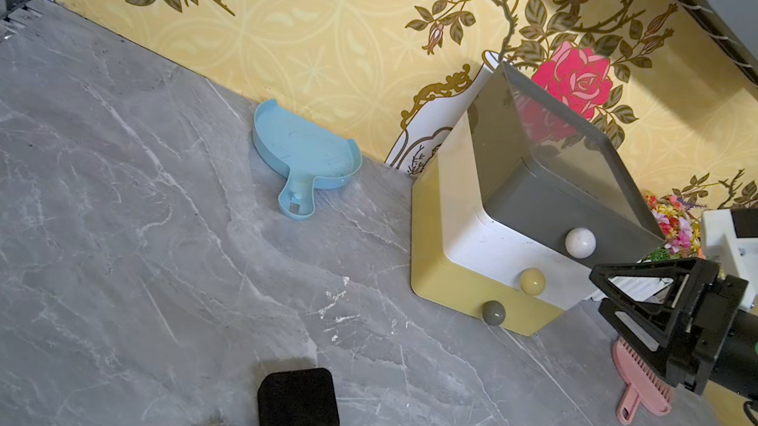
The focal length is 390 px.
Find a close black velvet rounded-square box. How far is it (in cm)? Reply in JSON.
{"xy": [299, 417], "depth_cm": 30.7}
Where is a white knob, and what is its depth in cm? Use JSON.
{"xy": [582, 239], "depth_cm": 38.6}
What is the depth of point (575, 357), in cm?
58.8
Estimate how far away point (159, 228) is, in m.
0.353
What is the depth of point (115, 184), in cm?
35.3
